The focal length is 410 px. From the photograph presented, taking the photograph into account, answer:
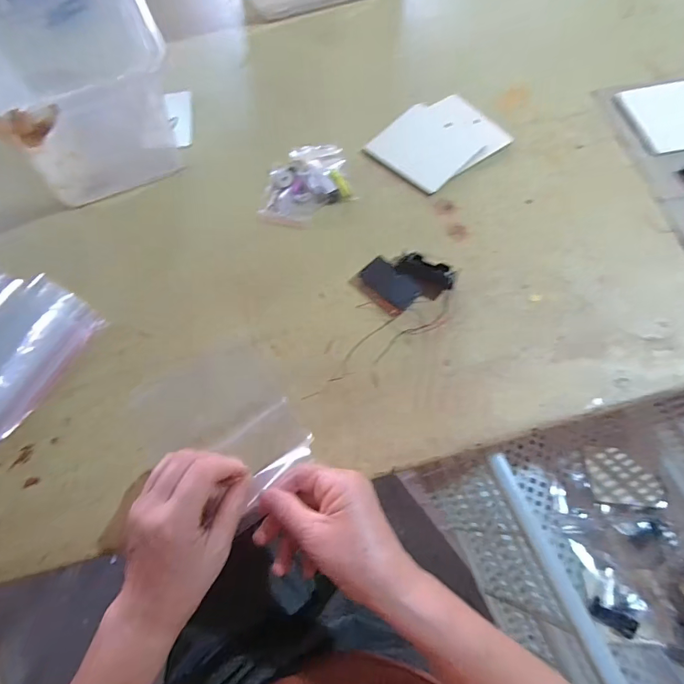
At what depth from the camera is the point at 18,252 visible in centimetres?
42.2

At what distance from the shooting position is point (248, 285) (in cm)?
41.6

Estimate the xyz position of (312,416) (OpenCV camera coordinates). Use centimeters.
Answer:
(-2.9, 6.8, 36.7)

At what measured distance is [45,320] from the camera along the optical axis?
14.98 inches

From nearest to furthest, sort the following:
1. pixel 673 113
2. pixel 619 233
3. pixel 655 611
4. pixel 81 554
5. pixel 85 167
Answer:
pixel 81 554 < pixel 85 167 < pixel 619 233 < pixel 673 113 < pixel 655 611

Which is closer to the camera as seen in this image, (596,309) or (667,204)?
(596,309)

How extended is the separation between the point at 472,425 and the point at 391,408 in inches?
2.76

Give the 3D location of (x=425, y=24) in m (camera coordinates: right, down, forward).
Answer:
(0.111, -0.441, 0.614)

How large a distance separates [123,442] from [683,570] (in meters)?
0.849

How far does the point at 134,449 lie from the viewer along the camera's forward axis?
33.9 centimetres

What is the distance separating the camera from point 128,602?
266mm

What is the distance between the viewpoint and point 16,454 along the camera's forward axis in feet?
1.083

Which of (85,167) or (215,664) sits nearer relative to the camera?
(215,664)

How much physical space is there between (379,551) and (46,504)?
10.89 inches

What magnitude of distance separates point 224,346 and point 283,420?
0.093 metres

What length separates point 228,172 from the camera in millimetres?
463

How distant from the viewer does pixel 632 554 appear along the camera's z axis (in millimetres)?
704

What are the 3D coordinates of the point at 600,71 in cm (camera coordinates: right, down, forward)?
(32.2, -34.2, 58.4)

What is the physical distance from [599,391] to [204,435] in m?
0.350

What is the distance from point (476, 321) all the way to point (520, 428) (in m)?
0.106

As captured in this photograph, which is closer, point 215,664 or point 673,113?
point 215,664

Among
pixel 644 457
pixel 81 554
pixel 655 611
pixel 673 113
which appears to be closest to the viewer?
pixel 81 554

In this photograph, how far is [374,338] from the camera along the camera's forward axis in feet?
1.318
